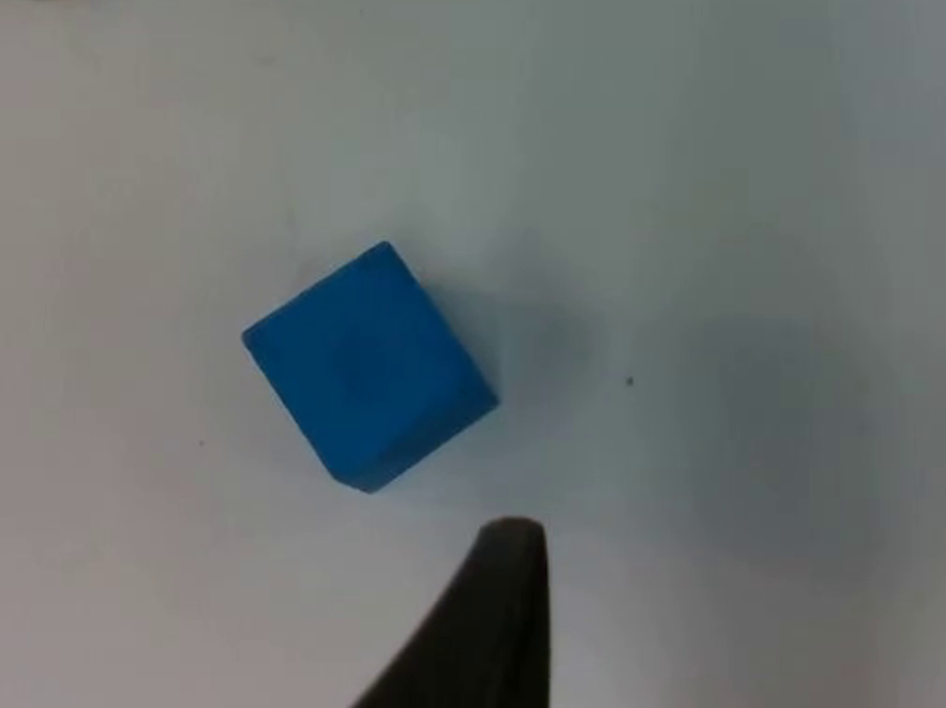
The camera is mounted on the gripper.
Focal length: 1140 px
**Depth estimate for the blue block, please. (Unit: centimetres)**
31.3 cm

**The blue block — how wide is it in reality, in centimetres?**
4.8 cm

